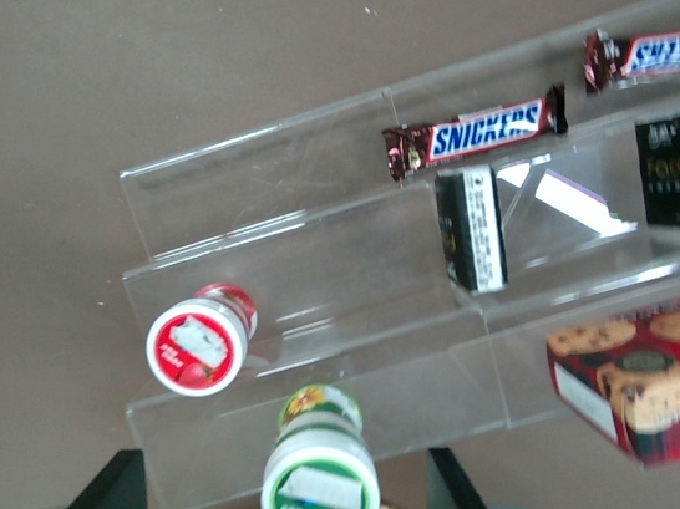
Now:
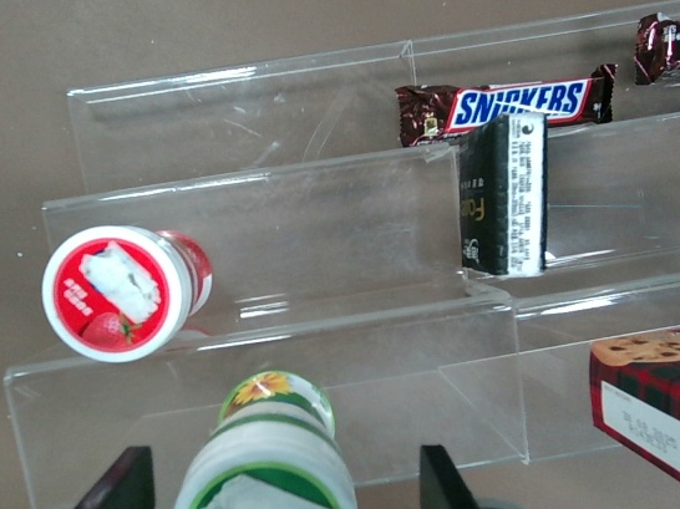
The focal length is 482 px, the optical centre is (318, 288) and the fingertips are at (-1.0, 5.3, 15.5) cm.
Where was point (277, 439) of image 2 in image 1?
[320, 441]
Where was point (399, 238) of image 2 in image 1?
[397, 262]
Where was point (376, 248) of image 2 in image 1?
[380, 272]
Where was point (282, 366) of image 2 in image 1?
[319, 377]
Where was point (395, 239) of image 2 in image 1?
[394, 263]
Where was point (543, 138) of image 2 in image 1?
[492, 185]
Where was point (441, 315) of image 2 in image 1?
[429, 329]
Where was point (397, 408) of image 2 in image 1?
[407, 399]
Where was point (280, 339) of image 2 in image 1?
[316, 360]
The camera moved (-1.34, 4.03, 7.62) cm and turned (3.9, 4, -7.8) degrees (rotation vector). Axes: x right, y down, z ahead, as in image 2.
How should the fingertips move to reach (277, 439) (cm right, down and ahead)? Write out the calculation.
Match in image 1: (320, 441)
Lens distortion: small
Without the rotation = (320, 441) rotated by (-3.9, -4, 7.8) degrees = (262, 475)
Disparity in y = 475 - 439 = 36 px
Pixels from centre = 475 - 288 = 187 px
Depth = (focal length * move down - pixels from centre * move ahead) / disparity = (482 * 4.03 - 187 * 7.62) / 36 = (1942.46 - 1424.94) / 36 = 517.52 / 36 = 14.4 cm
Right of the camera = (x - centre x) * depth / focal length = (277 - 318) * 14.4 / 482 = -1.2 cm
Down from the camera = (y - centre y) * depth / focal length = (439 - 288) * 14.4 / 482 = 4.5 cm
Offset = (right, down, depth) - fingertips = (-1.2, 4.5, 14.4) - (-1.0, 5.3, 15.5) = (-0.2, -0.8, -1.1) cm
Between the fingers? yes
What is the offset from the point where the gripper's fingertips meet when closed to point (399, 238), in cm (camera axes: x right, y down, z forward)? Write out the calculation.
Match in image 1: (397, 262)
Lens distortion: small
Without the rotation = (397, 262) rotated by (-3.9, -4, 7.8) degrees = (363, 303)
Disparity in y = 303 - 238 = 65 px
Pixels from centre = 303 - 288 = 15 px
Depth = (focal length * move down - pixels from centre * move ahead) / disparity = (482 * 4.03 - 15 * 7.62) / 65 = (1942.46 - 114.3) / 65 = 1828.16 / 65 = 28.1 cm
Right of the camera = (x - centre x) * depth / focal length = (399 - 318) * 28.1 / 482 = 4.7 cm
Down from the camera = (y - centre y) * depth / focal length = (238 - 288) * 28.1 / 482 = -2.9 cm
Offset = (right, down, depth) - fingertips = (4.7, -2.9, 28.1) - (-1.0, 5.3, 15.5) = (5.7, -8.2, 12.6) cm
Between the fingers? no
